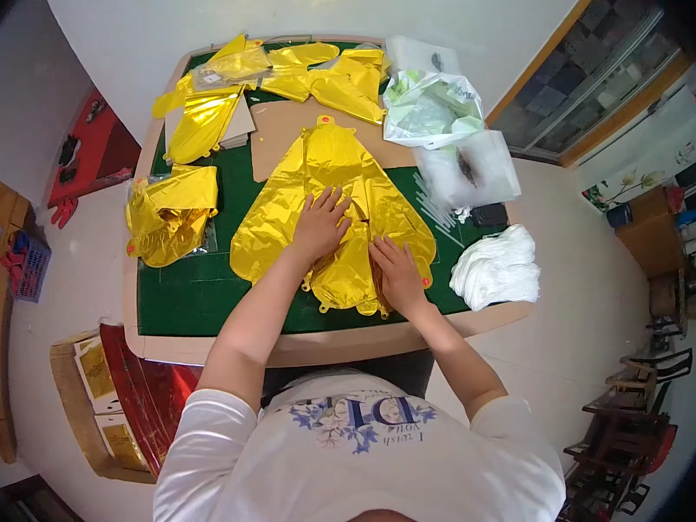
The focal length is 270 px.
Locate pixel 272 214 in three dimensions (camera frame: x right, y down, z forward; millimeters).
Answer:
(-146, -89, 496)

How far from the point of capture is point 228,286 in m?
0.458

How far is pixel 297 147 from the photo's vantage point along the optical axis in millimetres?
523

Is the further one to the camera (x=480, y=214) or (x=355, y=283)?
(x=480, y=214)

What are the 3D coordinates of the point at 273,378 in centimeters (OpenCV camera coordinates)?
(-15.4, 24.9, 50.8)

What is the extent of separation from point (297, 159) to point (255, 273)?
9.74 inches

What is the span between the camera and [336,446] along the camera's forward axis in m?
0.229

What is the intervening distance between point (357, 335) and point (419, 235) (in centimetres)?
23.8

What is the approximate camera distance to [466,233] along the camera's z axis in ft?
1.810

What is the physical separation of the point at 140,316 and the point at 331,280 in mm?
400

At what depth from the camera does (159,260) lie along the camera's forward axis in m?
0.418

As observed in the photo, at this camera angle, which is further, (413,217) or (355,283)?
(413,217)

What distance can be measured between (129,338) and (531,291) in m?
0.904

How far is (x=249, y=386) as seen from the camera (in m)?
0.268

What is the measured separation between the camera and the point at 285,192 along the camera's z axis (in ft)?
1.666

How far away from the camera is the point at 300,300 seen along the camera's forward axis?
468 millimetres

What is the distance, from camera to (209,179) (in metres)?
0.452

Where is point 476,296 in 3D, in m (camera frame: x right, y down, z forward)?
(0.248, 0.069, 0.472)

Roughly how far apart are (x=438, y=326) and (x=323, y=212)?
0.916 feet

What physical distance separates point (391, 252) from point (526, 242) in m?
0.370
